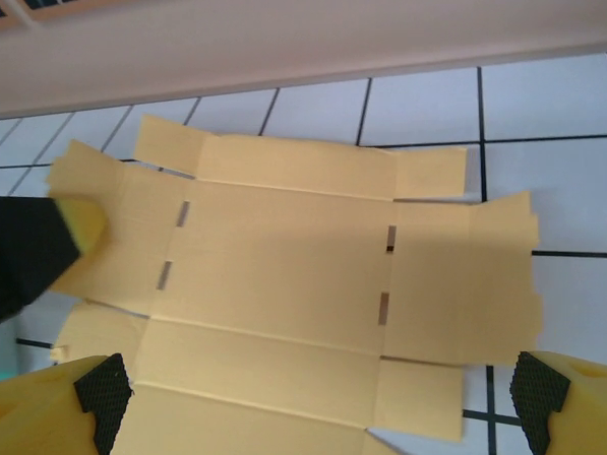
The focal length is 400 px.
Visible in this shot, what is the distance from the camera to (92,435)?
81 millimetres

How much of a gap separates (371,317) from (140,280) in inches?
6.00

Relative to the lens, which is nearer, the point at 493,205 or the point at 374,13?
the point at 493,205

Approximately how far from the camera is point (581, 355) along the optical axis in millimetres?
206

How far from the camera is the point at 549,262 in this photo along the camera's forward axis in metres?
0.240

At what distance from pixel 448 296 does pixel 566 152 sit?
0.145 m

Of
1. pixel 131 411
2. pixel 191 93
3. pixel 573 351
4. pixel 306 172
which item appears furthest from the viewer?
pixel 191 93

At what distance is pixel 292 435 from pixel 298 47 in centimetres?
36.9

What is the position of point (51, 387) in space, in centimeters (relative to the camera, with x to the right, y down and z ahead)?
(-4.7, 3.0, 7.4)

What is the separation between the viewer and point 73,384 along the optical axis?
0.076m

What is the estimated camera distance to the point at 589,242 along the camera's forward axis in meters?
0.240

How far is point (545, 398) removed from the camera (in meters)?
0.080

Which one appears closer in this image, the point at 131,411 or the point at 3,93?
the point at 131,411

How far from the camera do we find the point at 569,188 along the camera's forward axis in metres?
0.264

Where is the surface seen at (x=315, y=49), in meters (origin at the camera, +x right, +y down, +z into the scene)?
(0.013, -0.188, 0.422)

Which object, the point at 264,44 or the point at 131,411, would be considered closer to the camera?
the point at 131,411

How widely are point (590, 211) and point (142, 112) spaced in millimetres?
461

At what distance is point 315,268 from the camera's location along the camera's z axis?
0.258 m

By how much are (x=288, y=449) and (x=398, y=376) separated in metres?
0.071

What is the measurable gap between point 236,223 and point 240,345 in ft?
0.270

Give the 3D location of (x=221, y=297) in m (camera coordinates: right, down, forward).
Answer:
(-0.053, 0.045, 0.258)

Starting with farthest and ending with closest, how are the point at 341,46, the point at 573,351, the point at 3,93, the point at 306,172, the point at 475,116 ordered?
the point at 3,93, the point at 341,46, the point at 475,116, the point at 306,172, the point at 573,351

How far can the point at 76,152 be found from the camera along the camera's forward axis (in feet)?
0.868
